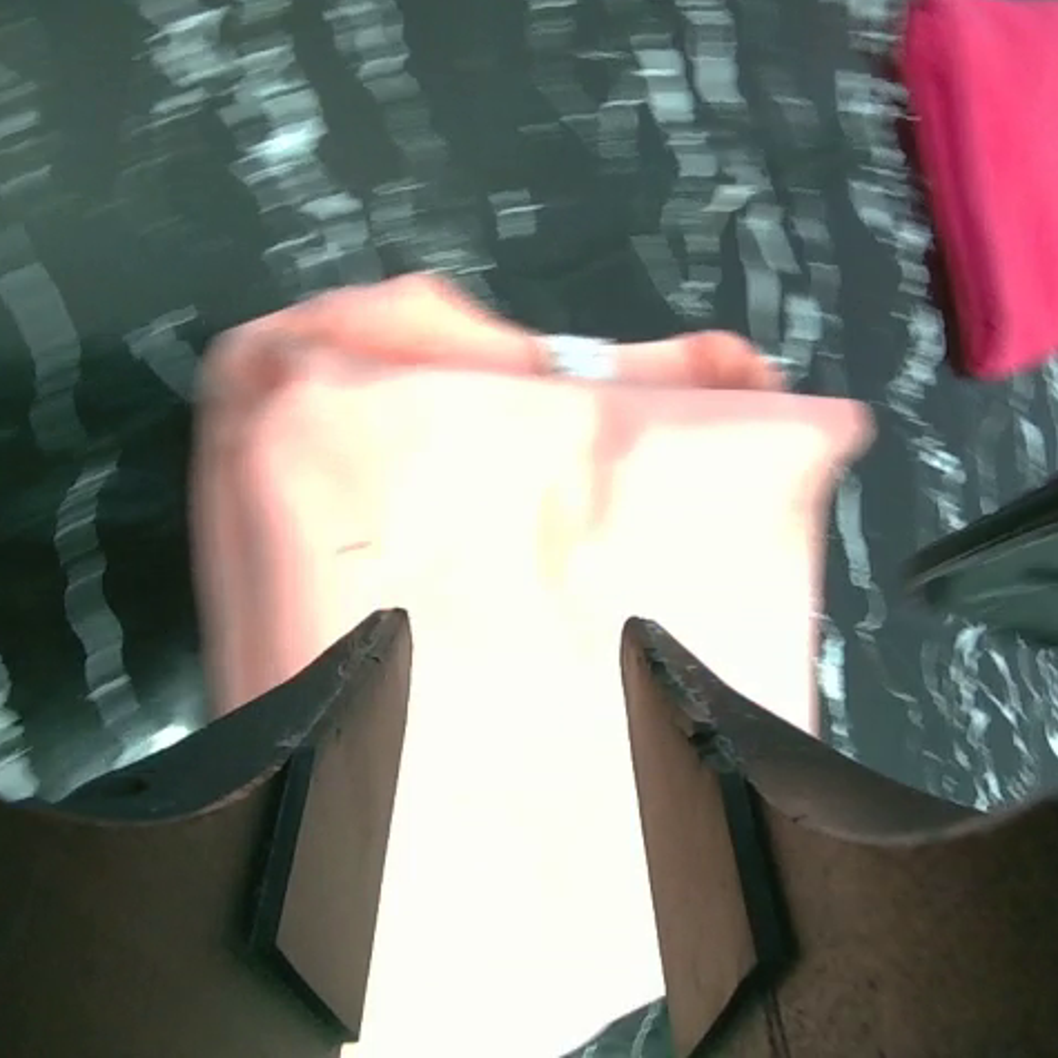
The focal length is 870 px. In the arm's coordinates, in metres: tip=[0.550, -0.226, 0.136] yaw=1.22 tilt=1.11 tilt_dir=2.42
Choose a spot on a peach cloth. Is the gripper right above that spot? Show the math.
Peach cloth: at (377, 468)
Spot straight below the gripper: (266, 639)
Gap right in the picture ~ 0.014 m
Gap up in the picture ~ 0.044 m
Picture right, in the arm's axes = (cos(yaw), sin(yaw)) = (cos(1.22), sin(1.22)) = (0.344, 0.939)
Picture up, in the arm's axes = (-sin(yaw), cos(yaw)) = (-0.939, 0.344)
Move = gap right * picture right + gap up * picture up = 0.014 * (0.344, 0.939) + 0.044 * (-0.939, 0.344) = (-0.036, 0.028) m
Goal = tip + move = (0.550, -0.226) + (-0.036, 0.028) = (0.514, -0.198) m
Distance to move = sqrt((-0.036)**2 + 0.028**2) = 0.046 m
Lined up (within 0.02 m)? 0.046 >= 0.02, so no
